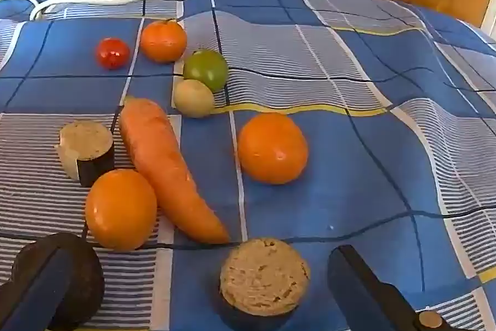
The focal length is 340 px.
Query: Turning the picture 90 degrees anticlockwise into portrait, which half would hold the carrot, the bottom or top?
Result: bottom
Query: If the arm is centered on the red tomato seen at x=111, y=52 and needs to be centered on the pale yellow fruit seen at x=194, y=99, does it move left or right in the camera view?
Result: right
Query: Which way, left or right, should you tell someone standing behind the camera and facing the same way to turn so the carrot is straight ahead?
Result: left
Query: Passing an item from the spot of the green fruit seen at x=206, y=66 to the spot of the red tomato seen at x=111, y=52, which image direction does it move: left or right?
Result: left
